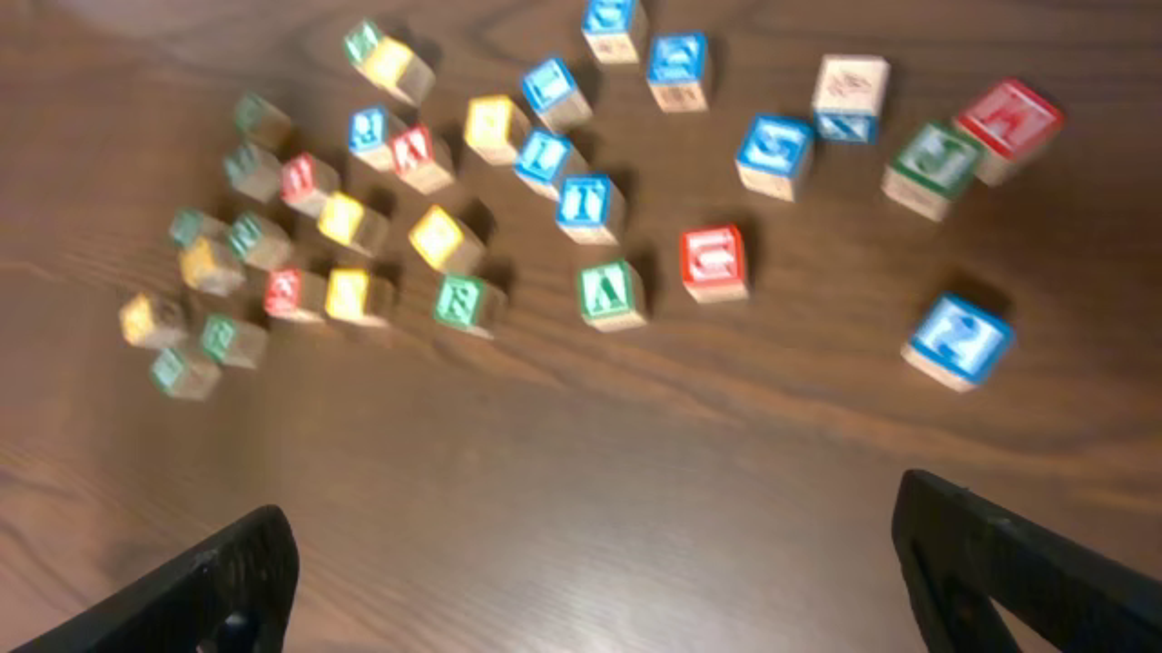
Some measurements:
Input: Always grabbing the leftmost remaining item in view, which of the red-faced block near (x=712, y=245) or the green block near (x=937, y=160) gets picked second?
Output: the green block
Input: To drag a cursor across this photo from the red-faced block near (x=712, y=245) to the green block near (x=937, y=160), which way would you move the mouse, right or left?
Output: right
